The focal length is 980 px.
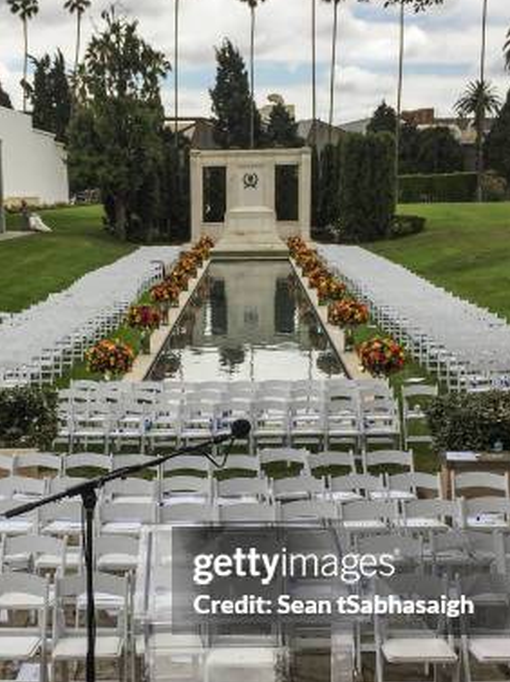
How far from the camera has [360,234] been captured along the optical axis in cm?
5061

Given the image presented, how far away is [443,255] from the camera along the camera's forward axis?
1638 inches

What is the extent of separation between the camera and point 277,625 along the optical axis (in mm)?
4493

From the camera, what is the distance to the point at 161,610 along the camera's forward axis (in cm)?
413

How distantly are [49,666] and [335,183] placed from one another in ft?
164

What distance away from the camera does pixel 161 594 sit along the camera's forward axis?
167 inches

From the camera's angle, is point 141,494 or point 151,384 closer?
point 141,494

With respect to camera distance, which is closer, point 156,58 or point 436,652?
point 436,652

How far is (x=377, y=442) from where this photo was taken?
13.6 metres

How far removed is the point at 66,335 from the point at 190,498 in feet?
35.6

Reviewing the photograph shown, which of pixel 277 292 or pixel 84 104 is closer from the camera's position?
pixel 277 292

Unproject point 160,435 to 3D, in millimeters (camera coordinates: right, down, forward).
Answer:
(-1277, 1264, 13116)

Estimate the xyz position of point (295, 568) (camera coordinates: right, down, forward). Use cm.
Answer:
(21, 119, 507)

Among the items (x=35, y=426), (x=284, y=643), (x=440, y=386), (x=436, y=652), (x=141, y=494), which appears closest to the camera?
(x=284, y=643)

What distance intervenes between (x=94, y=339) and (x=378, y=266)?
1563 centimetres

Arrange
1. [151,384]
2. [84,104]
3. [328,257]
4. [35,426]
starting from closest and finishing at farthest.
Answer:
[35,426] → [151,384] → [328,257] → [84,104]

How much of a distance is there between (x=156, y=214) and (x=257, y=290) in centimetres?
2013

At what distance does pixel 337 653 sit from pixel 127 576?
3.54 meters

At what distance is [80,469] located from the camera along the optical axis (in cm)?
1253

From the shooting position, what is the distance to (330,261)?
38971 millimetres

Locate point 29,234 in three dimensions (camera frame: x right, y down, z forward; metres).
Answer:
(-11.07, -5.24, 48.20)

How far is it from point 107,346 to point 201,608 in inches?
436

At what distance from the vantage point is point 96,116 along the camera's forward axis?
157ft
